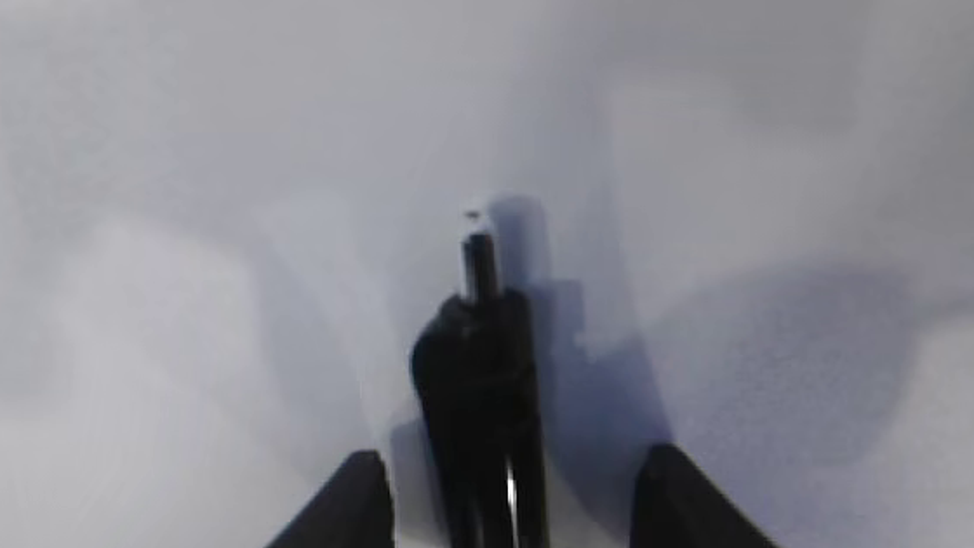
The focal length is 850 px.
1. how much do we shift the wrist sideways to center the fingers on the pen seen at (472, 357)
0.004 metres left
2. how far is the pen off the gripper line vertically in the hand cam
0.022 metres up
